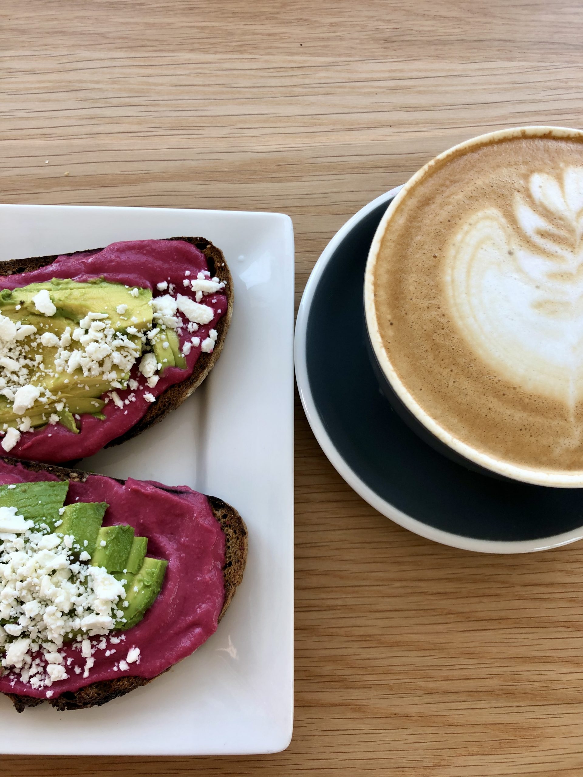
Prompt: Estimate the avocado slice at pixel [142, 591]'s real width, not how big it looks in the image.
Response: 10 millimeters

